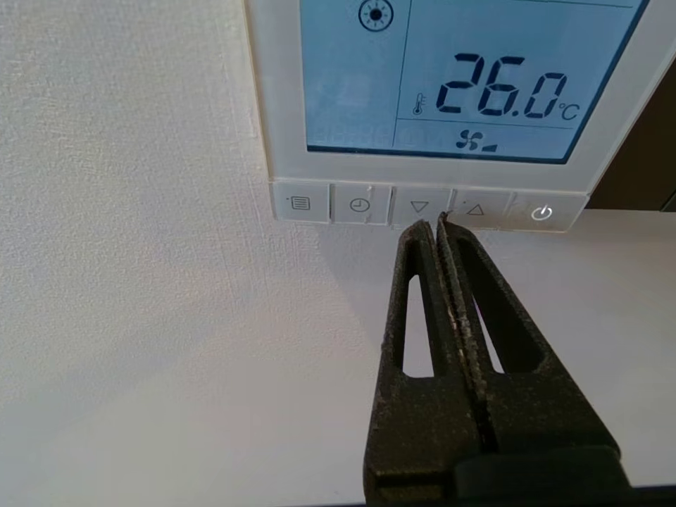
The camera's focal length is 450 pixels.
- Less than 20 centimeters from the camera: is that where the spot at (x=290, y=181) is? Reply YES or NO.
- YES
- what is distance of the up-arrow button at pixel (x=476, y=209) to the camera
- 11.6 centimeters
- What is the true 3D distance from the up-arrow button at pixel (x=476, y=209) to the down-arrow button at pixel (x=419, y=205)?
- 1.5 centimeters
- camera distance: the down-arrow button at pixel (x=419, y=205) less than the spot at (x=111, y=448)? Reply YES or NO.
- YES
